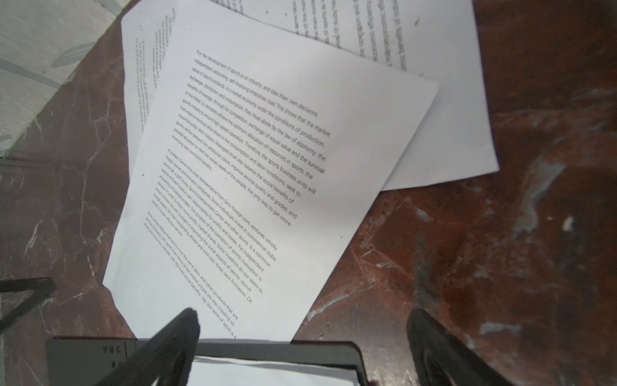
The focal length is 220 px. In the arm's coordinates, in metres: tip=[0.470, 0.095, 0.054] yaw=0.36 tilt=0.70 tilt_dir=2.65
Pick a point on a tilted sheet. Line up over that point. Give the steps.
Tilted sheet: pixel (250, 183)
Spot straight below the gripper: (331, 287)
Error right in the image: about -0.060 m
Error up in the image: about 0.060 m
Image right, in the arm's axes = (cos(yaw), sin(yaw)) = (cos(0.36), sin(0.36)) = (0.936, 0.352)
Image up, in the arm's axes = (-sin(yaw), cos(yaw)) = (-0.352, 0.936)
Move = error right * image right + error up * image up = -0.060 * (0.936, 0.352) + 0.060 * (-0.352, 0.936) = (-0.077, 0.035) m
New position = tip + move = (0.470, 0.095) + (-0.077, 0.035) = (0.393, 0.130) m
Distance to move = sqrt((-0.077)^2 + 0.035^2) = 0.085 m
Lined up before moving (within 0.02 m)? 0.085 >= 0.02, so no
